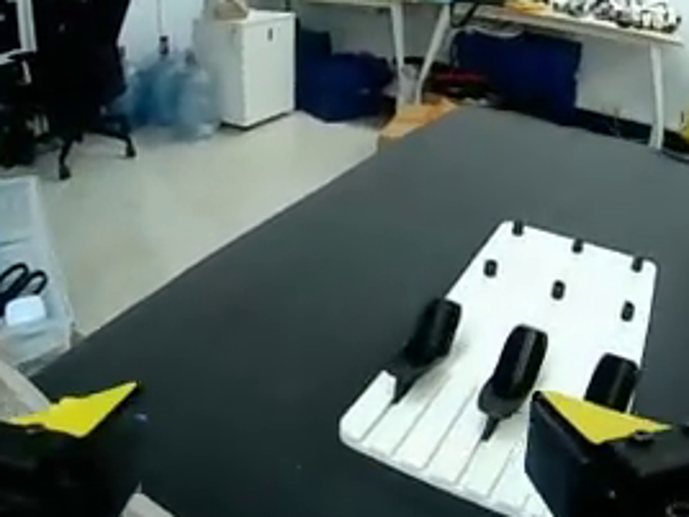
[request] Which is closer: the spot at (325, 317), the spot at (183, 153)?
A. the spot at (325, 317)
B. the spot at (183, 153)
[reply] A
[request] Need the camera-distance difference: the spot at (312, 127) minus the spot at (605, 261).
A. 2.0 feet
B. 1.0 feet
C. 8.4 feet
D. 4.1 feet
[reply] C
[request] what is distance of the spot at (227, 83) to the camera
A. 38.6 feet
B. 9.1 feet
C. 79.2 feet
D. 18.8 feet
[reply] B
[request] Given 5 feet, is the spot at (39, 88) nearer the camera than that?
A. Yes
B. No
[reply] B
